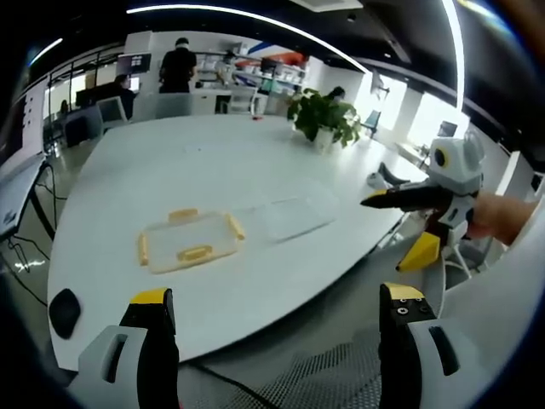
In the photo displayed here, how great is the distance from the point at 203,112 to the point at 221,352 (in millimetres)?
3155

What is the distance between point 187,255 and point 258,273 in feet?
0.395

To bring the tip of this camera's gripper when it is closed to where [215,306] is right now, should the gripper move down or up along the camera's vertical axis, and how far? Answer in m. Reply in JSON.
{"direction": "down", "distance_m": 0.098}

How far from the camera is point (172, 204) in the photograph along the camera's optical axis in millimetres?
362

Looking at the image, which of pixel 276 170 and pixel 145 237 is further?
pixel 276 170

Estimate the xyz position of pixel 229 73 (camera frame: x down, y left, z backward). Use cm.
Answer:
(-358.8, 130.5, -387.4)

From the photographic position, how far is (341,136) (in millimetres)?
827

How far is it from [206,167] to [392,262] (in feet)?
1.770

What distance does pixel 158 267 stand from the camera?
24.3cm

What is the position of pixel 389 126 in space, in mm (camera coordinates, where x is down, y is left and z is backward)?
(-2357, -3380, -4305)

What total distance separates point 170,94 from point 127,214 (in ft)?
3.524

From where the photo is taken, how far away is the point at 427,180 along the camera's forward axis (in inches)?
7.94

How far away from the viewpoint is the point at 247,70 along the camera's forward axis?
407.7cm

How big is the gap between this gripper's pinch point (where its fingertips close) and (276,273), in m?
0.183

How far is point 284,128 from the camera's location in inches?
42.66

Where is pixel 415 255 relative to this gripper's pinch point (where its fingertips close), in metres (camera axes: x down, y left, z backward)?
(0.000, -0.141, -0.012)

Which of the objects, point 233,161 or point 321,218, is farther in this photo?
point 233,161

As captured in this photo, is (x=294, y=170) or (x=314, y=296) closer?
(x=314, y=296)

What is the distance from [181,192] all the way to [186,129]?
1.715 ft

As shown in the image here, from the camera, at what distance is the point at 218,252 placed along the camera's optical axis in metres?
0.300

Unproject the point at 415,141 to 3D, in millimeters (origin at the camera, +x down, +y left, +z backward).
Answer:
(-1822, -3932, -3807)

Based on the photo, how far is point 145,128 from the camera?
706 millimetres

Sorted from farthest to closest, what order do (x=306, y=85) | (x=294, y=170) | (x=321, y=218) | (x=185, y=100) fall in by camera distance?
1. (x=306, y=85)
2. (x=185, y=100)
3. (x=294, y=170)
4. (x=321, y=218)

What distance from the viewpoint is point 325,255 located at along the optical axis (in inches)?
13.81

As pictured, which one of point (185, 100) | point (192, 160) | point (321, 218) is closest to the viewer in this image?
point (321, 218)

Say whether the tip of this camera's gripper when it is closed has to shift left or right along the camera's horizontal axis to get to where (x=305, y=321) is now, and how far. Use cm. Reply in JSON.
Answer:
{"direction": "right", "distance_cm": 4.6}

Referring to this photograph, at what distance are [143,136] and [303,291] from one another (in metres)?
0.869
